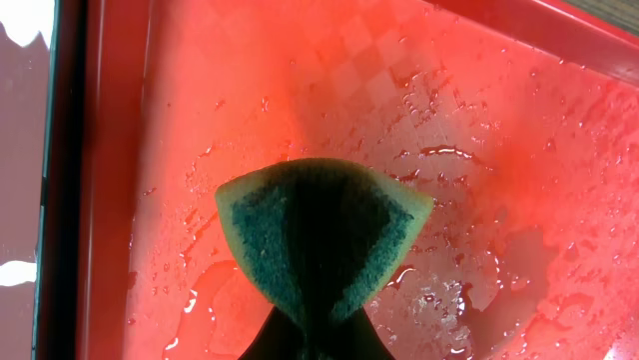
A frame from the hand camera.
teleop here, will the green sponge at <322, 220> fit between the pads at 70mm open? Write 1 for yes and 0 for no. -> 1
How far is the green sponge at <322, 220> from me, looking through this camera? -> The depth is 0.079m.
